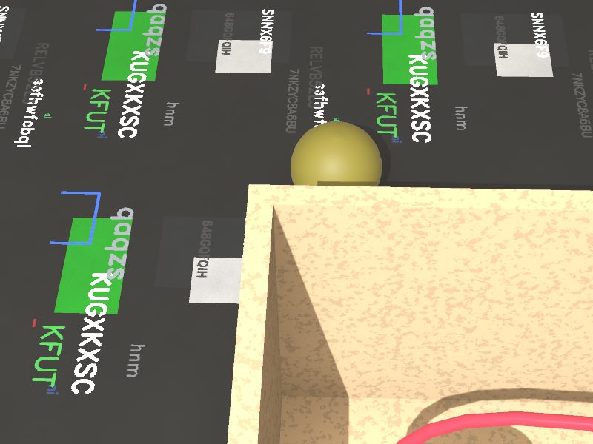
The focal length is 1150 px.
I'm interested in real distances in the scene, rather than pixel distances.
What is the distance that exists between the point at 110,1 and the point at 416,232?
42.4cm

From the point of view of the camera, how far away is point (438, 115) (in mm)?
779

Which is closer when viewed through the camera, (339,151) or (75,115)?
(339,151)

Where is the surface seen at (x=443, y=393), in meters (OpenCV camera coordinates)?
(0.081, 0.094, 0.632)

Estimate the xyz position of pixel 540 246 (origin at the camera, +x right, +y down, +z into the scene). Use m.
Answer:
(0.112, 0.011, 0.527)

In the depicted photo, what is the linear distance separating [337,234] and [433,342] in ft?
0.33

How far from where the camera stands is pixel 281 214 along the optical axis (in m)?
0.52

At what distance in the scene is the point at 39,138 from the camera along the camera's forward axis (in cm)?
77.1

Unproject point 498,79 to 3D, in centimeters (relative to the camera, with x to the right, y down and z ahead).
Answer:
(14.1, -9.9, 80.0)

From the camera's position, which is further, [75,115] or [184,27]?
[184,27]

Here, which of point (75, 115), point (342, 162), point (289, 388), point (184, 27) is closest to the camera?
point (289, 388)

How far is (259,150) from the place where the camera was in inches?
29.97

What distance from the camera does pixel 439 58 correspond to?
2.671 feet

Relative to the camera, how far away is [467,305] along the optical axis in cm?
56.5

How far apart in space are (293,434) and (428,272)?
13.7 centimetres

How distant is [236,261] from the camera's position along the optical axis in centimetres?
70.3

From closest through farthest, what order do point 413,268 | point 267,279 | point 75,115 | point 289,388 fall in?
point 267,279 < point 413,268 < point 289,388 < point 75,115

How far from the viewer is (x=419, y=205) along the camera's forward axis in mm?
509

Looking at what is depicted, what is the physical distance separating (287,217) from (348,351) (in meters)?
0.12

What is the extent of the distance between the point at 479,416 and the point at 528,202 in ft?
0.35

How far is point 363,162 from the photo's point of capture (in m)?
0.69

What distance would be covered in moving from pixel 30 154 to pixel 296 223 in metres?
0.30

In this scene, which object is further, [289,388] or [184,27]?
[184,27]
